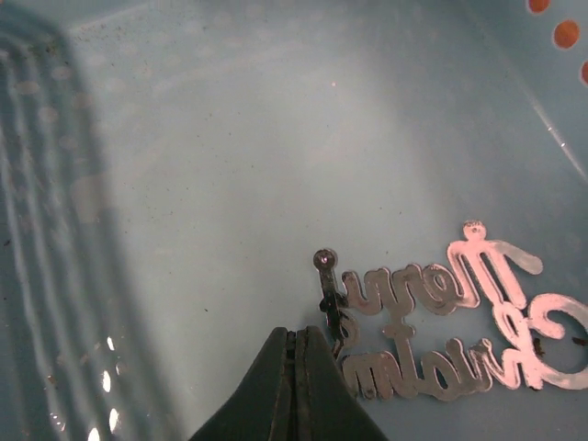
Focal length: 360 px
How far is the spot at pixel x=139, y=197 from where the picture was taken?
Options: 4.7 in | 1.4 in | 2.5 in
4.7 in
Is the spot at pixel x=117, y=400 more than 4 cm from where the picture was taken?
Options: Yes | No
Yes
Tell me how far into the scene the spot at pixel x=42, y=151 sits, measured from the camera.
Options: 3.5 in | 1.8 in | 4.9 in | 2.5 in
4.9 in
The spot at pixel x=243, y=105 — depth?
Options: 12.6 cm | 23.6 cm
12.6 cm
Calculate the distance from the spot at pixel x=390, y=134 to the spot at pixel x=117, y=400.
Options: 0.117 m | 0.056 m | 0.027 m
0.117 m
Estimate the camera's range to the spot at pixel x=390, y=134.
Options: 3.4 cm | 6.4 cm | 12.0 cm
12.0 cm
